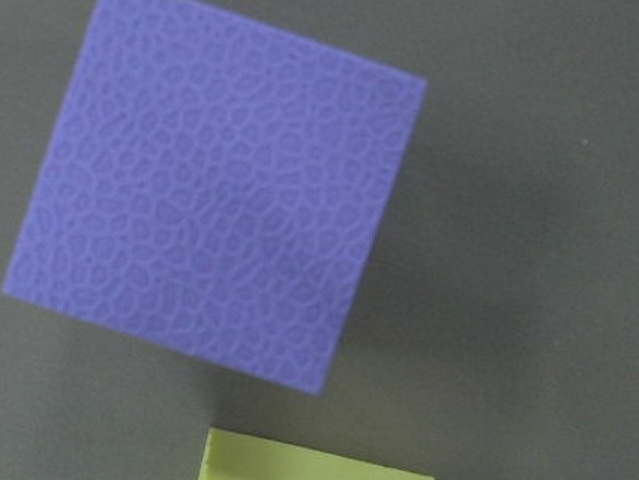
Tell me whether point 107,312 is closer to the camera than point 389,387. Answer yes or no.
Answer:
Yes
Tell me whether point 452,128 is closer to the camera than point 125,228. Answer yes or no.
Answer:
No
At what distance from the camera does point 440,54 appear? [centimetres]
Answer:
18.8 centimeters
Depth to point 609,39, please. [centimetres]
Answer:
19.3 centimeters
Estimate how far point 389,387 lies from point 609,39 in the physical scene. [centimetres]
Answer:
11.0 centimeters
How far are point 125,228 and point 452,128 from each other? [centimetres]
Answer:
10.1 centimeters
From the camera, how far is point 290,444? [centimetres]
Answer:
18.5 centimeters
